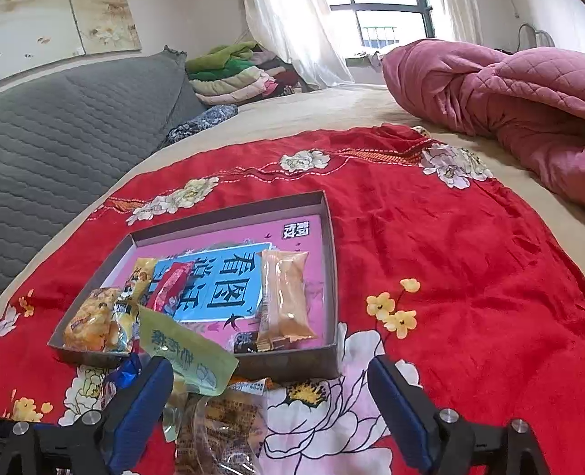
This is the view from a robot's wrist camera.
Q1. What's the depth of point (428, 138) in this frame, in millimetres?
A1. 420

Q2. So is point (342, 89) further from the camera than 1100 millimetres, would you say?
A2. yes

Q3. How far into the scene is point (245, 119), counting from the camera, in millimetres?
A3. 1186

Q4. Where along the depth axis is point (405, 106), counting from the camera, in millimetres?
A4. 705

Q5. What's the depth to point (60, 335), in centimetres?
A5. 22.1

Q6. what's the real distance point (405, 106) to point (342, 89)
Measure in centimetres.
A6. 89.1

